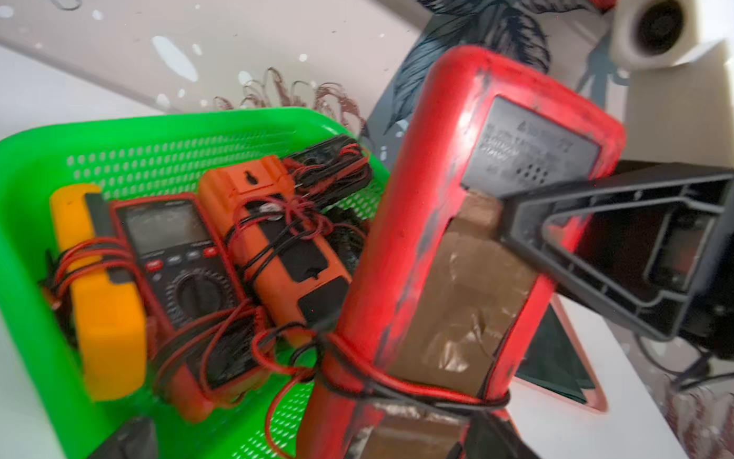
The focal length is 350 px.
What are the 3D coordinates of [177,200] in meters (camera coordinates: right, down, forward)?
(-0.170, -0.024, 0.293)

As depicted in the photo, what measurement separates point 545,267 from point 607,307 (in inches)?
1.12

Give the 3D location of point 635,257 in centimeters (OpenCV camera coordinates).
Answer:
(10.6, 1.1, 16.3)

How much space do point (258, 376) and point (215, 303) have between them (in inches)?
2.33

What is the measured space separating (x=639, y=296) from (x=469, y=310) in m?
0.066

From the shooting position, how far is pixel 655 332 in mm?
156

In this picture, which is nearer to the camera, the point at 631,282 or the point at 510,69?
the point at 510,69

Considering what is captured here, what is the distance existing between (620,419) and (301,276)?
584 mm

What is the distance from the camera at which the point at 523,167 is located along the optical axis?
0.146m

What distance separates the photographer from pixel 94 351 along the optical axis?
16.5 centimetres

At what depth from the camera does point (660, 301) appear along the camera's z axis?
0.522 ft

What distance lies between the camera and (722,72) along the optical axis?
6.51 inches

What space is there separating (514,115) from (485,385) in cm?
10.8

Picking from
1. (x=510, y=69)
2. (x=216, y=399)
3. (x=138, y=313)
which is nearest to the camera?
(x=510, y=69)

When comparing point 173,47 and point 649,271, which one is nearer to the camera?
point 649,271

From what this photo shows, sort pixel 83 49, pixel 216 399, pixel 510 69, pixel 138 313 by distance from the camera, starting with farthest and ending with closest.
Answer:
pixel 83 49 → pixel 216 399 → pixel 138 313 → pixel 510 69

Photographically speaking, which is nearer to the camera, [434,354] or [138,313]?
[434,354]

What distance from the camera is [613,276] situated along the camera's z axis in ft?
0.555

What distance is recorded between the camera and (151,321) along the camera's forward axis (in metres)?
0.206

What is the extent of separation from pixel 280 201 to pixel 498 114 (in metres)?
0.214

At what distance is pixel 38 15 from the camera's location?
0.361 m

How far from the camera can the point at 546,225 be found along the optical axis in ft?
0.484

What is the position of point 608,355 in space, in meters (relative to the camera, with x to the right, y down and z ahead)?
(0.423, 0.212, 0.717)
